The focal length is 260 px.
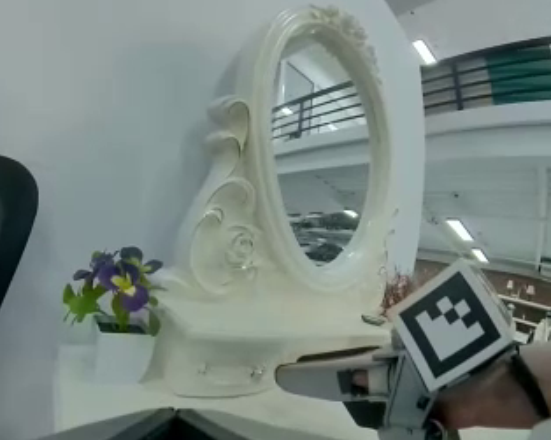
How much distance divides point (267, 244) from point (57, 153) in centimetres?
37.3

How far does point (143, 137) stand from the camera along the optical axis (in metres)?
0.402

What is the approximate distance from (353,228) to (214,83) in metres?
0.496

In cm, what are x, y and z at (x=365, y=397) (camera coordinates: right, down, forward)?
(8.1, 13.2, 18.9)

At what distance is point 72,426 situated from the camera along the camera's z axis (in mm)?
131

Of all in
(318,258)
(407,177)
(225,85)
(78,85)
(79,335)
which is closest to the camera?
(79,335)

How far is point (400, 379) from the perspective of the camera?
0.173 m

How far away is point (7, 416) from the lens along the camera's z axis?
18.8cm

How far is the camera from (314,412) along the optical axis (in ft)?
1.006

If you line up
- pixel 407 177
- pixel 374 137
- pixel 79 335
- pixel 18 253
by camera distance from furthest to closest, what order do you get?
pixel 407 177 > pixel 374 137 > pixel 79 335 > pixel 18 253

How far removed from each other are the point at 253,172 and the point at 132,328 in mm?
301

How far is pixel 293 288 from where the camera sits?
0.515 m

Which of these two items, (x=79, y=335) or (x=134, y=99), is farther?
(x=134, y=99)

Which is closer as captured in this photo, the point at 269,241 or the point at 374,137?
the point at 269,241

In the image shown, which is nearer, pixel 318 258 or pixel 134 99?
pixel 134 99

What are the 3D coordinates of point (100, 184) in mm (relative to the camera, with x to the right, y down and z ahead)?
(-259, -66, 351)

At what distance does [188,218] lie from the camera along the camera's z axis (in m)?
0.383

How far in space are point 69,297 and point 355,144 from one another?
75.4cm

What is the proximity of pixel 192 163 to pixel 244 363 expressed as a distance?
342mm

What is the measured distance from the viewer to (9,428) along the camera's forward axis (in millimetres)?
184

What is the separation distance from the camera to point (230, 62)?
1.726 feet

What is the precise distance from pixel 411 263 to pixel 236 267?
788 millimetres

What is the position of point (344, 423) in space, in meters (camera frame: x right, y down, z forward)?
(0.110, 0.252, 0.299)
